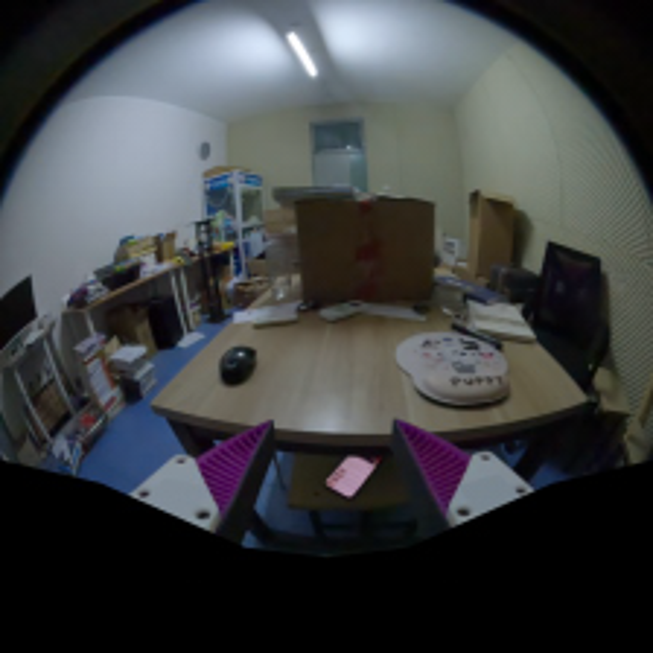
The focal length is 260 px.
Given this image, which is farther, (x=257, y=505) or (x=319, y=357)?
(x=257, y=505)

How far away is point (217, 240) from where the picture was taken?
10.678ft

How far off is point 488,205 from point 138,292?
3.488 metres

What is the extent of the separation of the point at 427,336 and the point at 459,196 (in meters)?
3.937

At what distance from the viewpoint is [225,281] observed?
3.067 metres

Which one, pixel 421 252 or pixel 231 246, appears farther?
pixel 231 246

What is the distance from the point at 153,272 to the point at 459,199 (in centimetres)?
424.4

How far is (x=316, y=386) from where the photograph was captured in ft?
1.328

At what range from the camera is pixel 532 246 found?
1612 mm

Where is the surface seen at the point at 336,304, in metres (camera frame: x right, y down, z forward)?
(0.029, -0.064, 0.768)

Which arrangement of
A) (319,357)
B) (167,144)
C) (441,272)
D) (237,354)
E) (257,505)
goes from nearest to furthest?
(237,354), (319,357), (257,505), (441,272), (167,144)

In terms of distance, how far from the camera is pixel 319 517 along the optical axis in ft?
1.955

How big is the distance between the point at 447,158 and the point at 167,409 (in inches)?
176.36

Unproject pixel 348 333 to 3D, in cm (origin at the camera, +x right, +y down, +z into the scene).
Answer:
(4.8, 1.8, 57.6)

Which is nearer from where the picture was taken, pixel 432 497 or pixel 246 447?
pixel 432 497

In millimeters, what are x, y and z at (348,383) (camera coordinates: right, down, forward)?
(35, 93, 407)

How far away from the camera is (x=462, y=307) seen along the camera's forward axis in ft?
2.273

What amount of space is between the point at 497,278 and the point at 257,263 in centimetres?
290.0

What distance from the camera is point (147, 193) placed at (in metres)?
2.072

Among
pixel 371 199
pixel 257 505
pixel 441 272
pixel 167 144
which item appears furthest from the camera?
pixel 167 144

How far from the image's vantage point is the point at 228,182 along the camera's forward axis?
3.079 m

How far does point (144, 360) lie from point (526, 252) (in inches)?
129.69

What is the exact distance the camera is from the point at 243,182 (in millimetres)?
3218
